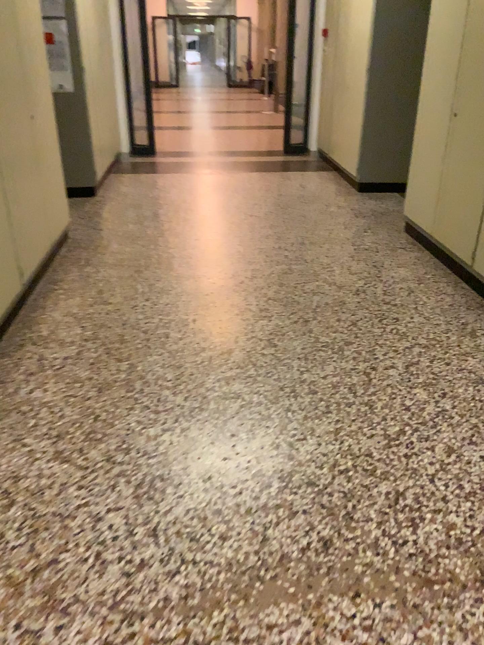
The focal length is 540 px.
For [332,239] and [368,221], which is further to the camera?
[368,221]

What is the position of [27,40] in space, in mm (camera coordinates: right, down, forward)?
(-1249, -1613, 3145)

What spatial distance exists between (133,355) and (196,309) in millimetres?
578

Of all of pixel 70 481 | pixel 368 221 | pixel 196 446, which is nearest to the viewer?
pixel 70 481

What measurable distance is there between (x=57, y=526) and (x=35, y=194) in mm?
2166

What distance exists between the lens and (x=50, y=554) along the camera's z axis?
63.0 inches

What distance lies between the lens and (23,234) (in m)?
2.88

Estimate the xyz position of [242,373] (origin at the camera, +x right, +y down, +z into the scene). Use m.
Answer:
(0.00, 0.27, 2.50)

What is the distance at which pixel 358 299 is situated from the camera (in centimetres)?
322

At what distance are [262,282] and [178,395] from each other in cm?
133

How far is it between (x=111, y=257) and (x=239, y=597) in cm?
284

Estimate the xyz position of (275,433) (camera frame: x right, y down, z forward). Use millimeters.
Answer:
(133, 464, 2111)

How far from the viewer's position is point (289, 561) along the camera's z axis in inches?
62.0

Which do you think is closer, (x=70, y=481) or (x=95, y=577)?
(x=95, y=577)

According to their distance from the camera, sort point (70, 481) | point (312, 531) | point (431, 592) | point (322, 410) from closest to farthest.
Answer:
point (431, 592), point (312, 531), point (70, 481), point (322, 410)

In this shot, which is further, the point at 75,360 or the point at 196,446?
the point at 75,360

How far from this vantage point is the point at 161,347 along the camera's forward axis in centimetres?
271

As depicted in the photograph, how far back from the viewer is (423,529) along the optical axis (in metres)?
1.69

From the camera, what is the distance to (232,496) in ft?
5.93

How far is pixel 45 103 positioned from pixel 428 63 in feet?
8.17

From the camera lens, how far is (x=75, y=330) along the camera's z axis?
2869 mm

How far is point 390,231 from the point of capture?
443cm

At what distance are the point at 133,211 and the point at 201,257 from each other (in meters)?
1.30
